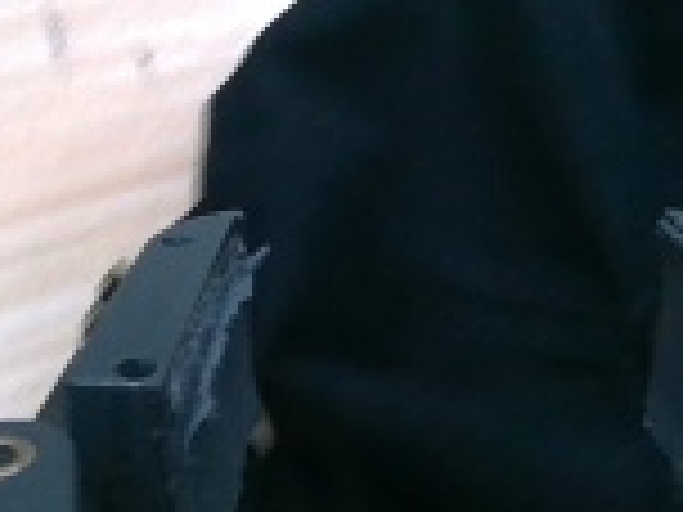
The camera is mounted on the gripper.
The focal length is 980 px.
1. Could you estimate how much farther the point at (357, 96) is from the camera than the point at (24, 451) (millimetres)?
Around 126 mm deeper.
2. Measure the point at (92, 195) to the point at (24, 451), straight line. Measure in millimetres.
Somewhere around 167 mm.
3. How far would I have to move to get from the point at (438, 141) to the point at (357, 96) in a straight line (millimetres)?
About 19 mm.
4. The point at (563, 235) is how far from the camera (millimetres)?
It's about 194 mm away.
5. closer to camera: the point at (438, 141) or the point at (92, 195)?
That would be the point at (438, 141).
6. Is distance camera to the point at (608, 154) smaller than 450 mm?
Yes
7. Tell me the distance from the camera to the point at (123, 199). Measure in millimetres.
Its depth is about 227 mm.
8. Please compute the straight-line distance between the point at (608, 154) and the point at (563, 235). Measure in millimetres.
Best guess: 18 mm.
